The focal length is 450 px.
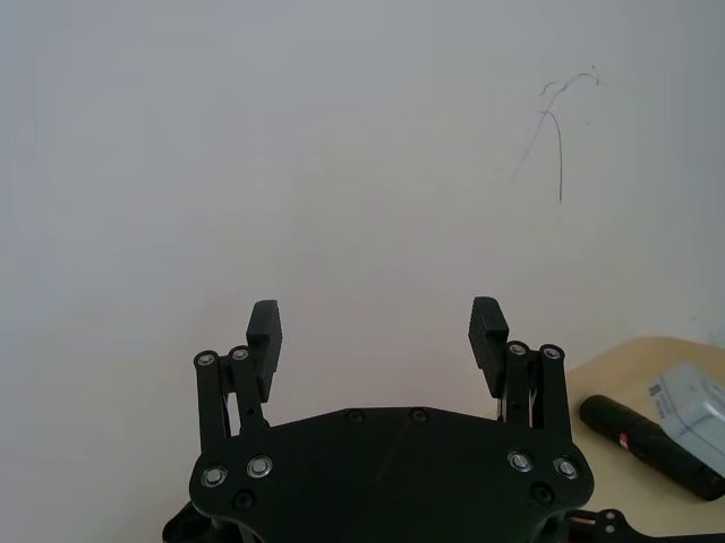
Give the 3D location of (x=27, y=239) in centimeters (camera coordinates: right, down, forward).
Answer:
(-24.0, -1.8, 31.5)

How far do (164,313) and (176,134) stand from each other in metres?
0.146

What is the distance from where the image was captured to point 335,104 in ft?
1.245

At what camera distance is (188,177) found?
0.348 m

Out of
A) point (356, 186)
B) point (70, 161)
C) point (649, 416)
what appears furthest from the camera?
point (649, 416)

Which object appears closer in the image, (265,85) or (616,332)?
(265,85)

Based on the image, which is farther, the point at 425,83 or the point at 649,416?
the point at 649,416

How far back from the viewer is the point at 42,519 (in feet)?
1.120

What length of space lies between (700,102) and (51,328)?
2.572ft

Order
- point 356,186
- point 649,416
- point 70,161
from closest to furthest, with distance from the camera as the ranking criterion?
point 70,161
point 356,186
point 649,416

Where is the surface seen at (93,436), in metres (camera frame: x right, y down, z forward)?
(-0.218, 0.138, 0.356)

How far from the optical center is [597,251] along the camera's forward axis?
1.839ft

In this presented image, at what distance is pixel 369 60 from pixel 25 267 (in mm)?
314

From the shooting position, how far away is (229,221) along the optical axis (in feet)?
1.214

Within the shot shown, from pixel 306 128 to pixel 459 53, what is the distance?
0.547ft

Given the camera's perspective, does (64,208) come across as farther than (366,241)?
No

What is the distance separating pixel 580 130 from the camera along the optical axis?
1.648 feet

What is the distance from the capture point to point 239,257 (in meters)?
0.384

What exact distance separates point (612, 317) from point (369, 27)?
492 mm

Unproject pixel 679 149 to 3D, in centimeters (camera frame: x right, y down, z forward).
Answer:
(42.2, -15.4, 59.3)

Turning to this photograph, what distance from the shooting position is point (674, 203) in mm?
612

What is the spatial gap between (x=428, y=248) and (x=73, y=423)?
34.4 centimetres

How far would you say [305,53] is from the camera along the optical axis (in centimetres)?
36.1
